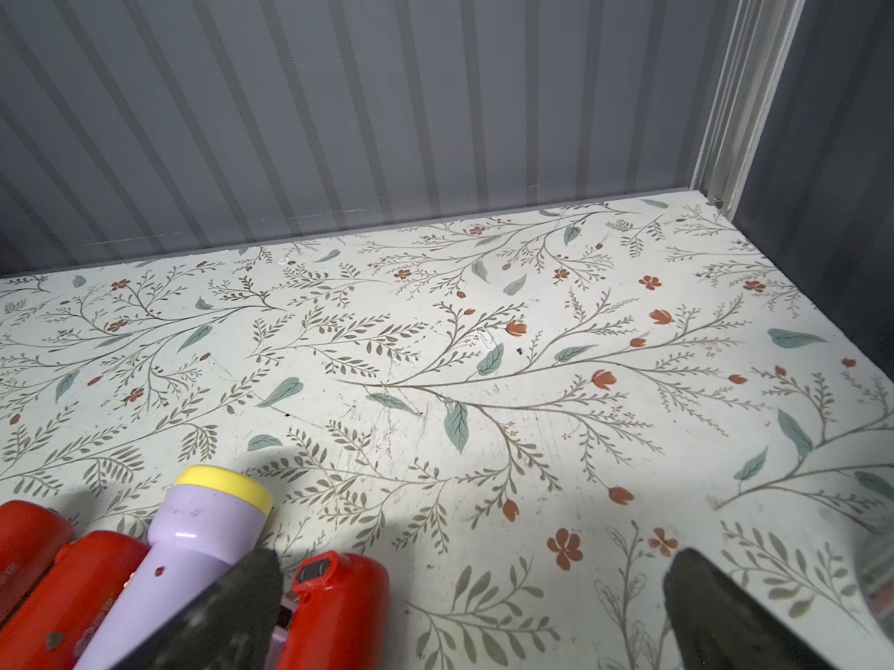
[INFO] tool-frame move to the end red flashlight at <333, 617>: Left by 5.7 centimetres; down by 6.9 centimetres; forward by 3.1 centimetres
